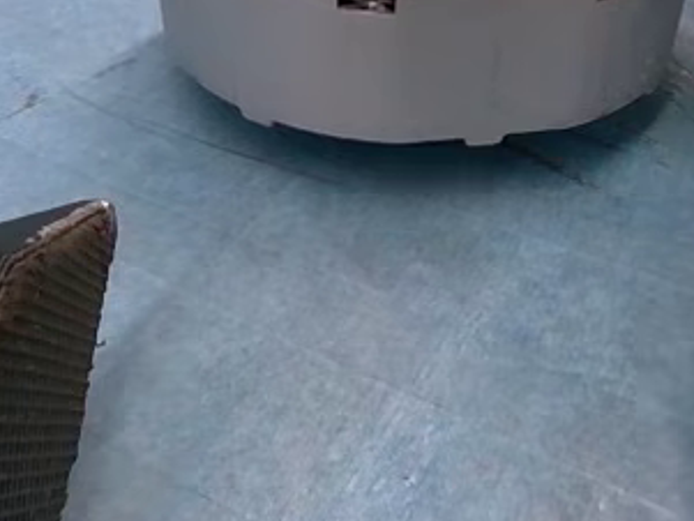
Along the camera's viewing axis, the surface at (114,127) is 15 cm out.
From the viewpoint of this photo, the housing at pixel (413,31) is 12 cm away.
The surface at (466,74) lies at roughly 12 cm from the camera.
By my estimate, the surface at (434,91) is 12 cm from the camera.
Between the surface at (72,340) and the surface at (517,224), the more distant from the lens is the surface at (517,224).
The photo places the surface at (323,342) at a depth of 12 cm.
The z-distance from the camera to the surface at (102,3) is 19 cm.
